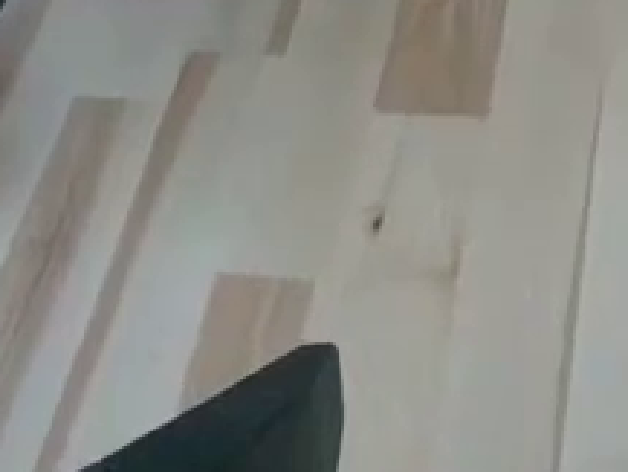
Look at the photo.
(1) the camera and the point at <620, 276> less than 50 cm apart?
Solution: yes
(2) how far away is the point at <467, 189> from the camera in this shot
Report lengths in cm. Leave out the unit.
Solution: 34.9
(3) distance camera the point at <455, 267>
Report lengths in cm. Leave out the unit.
Solution: 33.6
(4) Tell me how far into the scene the point at <206, 288> sits, measured from the camera. Report lengths in cm. Leave out the unit.
Solution: 36.2
(5) Depth estimate for the point at <76, 230>, please. Report lengths in cm. Leave out the unit.
Solution: 39.2
(6) which one closer to camera, the point at <250, 296> or the point at <85, 27>?
Solution: point at <250, 296>
